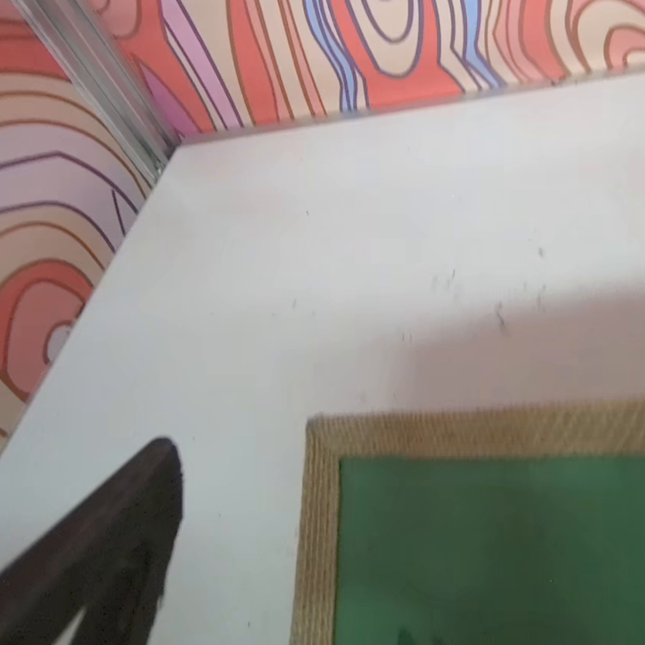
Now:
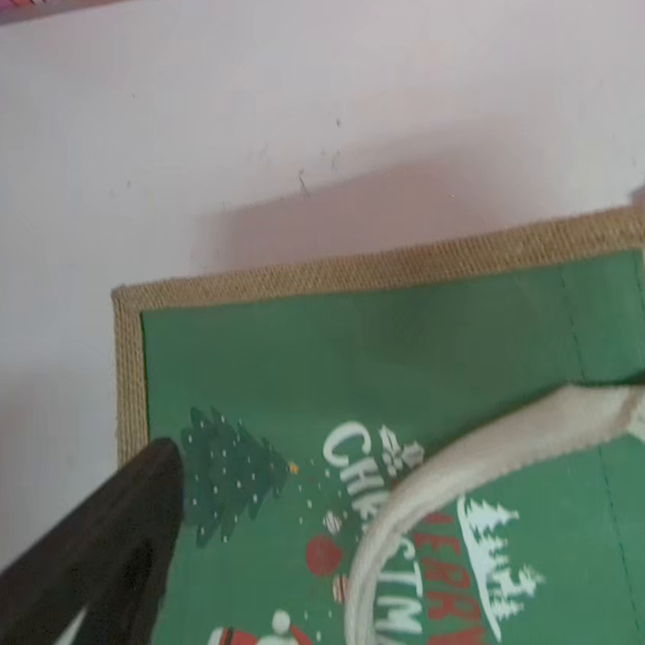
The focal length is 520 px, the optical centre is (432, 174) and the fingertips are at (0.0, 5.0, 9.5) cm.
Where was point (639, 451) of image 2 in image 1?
out of view
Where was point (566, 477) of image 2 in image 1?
out of view
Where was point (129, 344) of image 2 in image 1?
[321, 505]
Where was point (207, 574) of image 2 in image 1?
out of view
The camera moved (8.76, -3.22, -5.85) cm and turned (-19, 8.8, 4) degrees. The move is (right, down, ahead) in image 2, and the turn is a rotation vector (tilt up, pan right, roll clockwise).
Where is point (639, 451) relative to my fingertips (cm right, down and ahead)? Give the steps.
Same point in image 1: out of view, so can't triangulate
Depth ≈ 18.7 cm
Right of the camera ≈ 7.5 cm
Down from the camera ≈ 9.4 cm
From the fingertips = (right, down, depth) − fingertips = (7.5, 9.4, 18.7) − (0.0, 5.0, 9.5) = (7.5, 4.4, 9.2) cm
Between the fingers? no
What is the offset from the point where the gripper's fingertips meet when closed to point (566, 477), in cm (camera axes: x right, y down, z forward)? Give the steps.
Same point in image 1: out of view, so can't triangulate
Depth ≈ 19.1 cm
Right of the camera ≈ 4.9 cm
Down from the camera ≈ 10.5 cm
From the fingertips = (right, down, depth) − fingertips = (4.9, 10.5, 19.1) − (0.0, 5.0, 9.5) = (4.9, 5.5, 9.6) cm
Between the fingers? no
